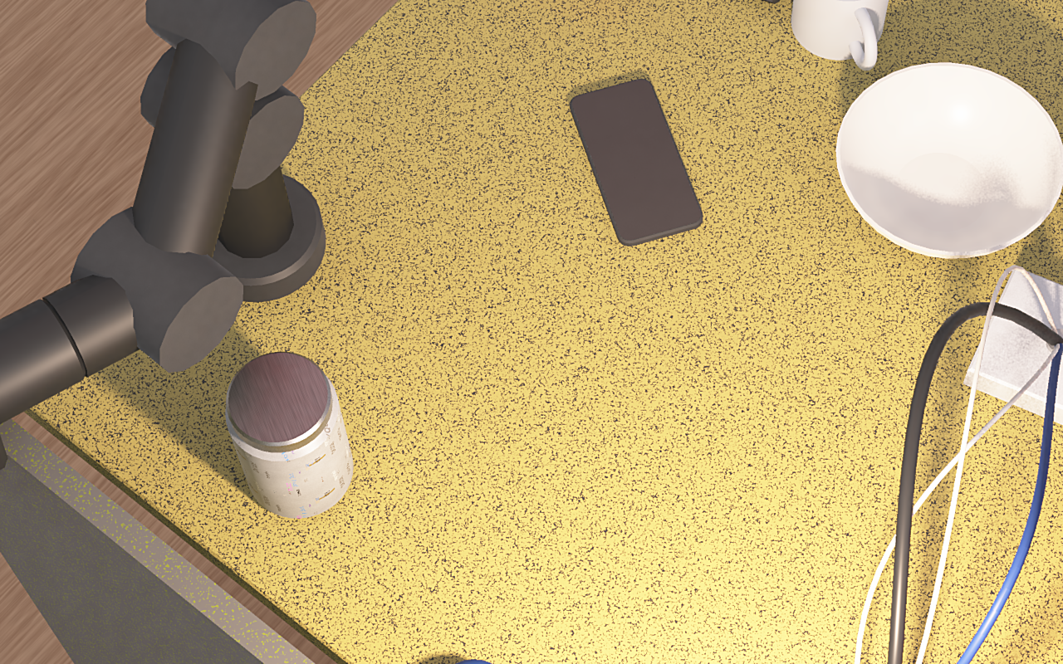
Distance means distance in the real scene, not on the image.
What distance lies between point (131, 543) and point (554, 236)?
468 mm

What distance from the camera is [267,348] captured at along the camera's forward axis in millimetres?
1676

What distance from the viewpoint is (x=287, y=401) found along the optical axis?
1510 millimetres

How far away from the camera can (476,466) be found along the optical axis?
5.328ft

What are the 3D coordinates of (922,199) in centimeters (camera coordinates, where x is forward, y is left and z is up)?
(171.4, -30.8, 10.4)

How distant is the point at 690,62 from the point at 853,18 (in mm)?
140

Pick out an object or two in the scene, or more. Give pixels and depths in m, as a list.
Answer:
- phone [635, 163]: 1.733 m
- bowl [950, 159]: 1.731 m

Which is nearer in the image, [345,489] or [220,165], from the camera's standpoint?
[220,165]

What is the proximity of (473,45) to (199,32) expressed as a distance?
395mm

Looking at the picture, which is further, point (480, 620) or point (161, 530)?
point (161, 530)

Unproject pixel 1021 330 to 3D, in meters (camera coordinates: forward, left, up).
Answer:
(1.633, -0.368, 0.001)

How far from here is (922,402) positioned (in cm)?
145.3

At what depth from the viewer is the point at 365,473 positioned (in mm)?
1624

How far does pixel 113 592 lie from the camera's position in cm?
157.0

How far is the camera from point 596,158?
1.74 metres

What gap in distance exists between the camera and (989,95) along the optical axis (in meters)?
1.72

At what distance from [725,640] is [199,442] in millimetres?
420

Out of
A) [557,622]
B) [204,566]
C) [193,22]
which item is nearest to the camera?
[193,22]
